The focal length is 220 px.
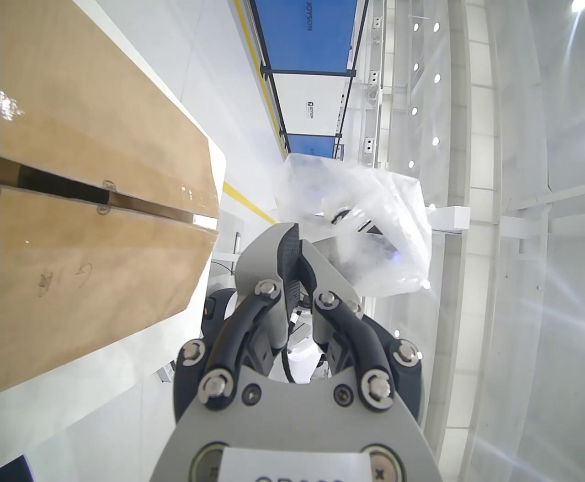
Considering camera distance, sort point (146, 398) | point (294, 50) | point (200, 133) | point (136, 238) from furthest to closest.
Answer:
point (294, 50) → point (146, 398) → point (200, 133) → point (136, 238)

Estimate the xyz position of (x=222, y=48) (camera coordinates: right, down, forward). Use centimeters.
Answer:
(-61.3, -154.4, 166.2)

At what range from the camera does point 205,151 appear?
0.279 meters

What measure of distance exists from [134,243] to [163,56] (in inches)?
59.42

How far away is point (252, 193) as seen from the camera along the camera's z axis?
2.949 meters

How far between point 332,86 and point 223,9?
1.489m

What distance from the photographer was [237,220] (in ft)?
8.191

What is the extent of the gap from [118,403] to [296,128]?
392.5 cm

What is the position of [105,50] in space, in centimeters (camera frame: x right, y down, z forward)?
(-13.3, -13.2, 13.5)

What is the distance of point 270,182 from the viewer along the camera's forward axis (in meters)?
3.795

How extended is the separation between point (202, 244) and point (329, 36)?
270.8 centimetres

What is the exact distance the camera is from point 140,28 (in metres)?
0.932

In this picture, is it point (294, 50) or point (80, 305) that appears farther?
point (294, 50)

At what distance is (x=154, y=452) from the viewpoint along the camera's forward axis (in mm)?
1310

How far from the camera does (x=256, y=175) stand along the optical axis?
9.861 ft

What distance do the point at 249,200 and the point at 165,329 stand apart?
8.071ft

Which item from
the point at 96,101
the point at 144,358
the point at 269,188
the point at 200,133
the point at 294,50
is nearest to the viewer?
the point at 96,101

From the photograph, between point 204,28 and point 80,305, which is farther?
point 204,28

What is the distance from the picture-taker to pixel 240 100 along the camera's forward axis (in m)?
2.135

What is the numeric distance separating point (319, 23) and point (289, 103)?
4.021ft

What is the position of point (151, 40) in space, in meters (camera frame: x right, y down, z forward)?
(-0.743, -1.016, 1.014)

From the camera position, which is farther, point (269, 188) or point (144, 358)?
point (269, 188)

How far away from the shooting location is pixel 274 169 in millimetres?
3932
